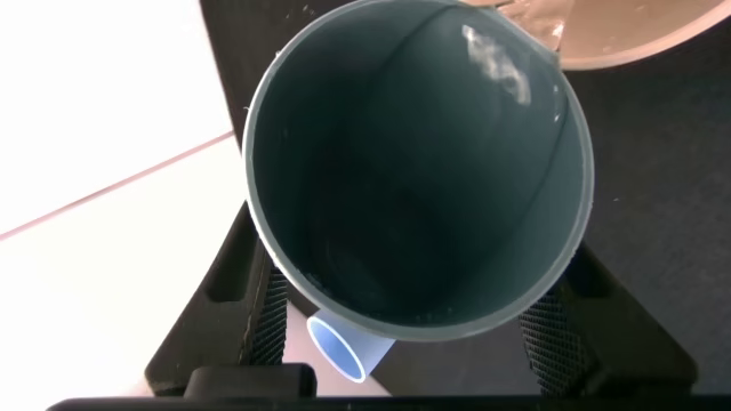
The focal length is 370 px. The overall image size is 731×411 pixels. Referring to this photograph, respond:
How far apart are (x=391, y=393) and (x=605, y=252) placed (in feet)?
1.628

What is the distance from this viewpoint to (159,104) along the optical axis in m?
0.434

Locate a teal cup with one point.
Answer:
[417, 171]

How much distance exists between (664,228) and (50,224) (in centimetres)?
56.6

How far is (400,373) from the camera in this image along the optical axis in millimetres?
543

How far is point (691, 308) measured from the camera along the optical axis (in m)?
0.197

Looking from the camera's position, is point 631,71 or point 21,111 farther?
point 21,111

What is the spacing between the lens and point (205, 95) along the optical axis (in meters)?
0.466

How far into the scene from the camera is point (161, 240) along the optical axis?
52.6 cm

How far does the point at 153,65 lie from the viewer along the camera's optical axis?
40.8 cm

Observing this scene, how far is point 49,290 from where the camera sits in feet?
1.509

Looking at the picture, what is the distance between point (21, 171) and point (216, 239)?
0.259m

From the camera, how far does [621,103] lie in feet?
0.564

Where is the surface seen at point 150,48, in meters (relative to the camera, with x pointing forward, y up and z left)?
(0.398, 0.169, 0.226)

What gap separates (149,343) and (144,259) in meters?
0.171

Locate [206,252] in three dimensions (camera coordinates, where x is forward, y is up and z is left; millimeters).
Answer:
(595, -79, 246)

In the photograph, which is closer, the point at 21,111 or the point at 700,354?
the point at 700,354

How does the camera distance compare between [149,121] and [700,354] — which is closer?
[700,354]
